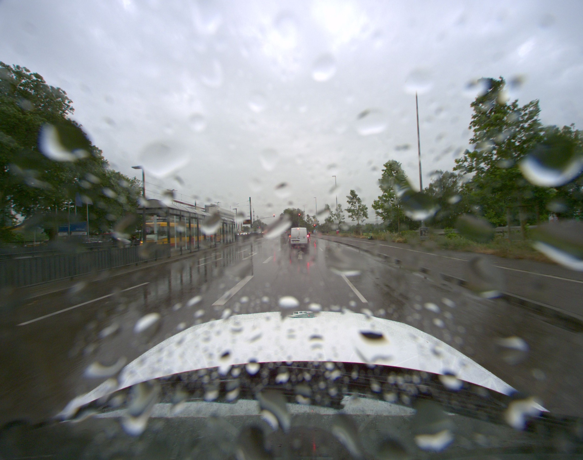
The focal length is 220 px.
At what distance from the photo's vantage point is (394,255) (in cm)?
1099

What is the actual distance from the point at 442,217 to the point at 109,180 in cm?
6499

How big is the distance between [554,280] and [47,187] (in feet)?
124

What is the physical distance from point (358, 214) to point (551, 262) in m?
27.9

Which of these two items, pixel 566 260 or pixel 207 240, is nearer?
pixel 566 260

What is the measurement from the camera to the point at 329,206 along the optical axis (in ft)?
200

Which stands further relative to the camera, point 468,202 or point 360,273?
point 468,202

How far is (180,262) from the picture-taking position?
35.4ft

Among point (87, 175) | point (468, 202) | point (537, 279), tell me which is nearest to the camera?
point (537, 279)

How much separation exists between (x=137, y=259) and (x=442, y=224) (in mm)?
61839

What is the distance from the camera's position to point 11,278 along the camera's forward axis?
5.14m

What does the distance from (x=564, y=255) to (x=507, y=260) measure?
1.32 m

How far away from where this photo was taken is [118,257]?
847cm

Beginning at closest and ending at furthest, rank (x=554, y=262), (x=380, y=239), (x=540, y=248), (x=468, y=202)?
1. (x=554, y=262)
2. (x=540, y=248)
3. (x=380, y=239)
4. (x=468, y=202)

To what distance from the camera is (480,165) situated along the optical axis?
10157 millimetres

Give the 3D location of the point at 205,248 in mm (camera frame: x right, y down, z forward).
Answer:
(-7374, 1623, 17952)

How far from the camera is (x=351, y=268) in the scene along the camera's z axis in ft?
27.8

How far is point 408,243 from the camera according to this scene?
1693cm

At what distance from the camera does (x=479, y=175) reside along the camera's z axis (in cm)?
982

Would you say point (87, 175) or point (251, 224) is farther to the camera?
point (251, 224)

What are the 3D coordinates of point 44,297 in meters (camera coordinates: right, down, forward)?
(-6.04, 1.62, 5.24)

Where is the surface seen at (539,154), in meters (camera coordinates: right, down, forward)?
(9.63, -2.89, 8.62)

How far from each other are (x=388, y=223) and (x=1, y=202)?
80796 millimetres
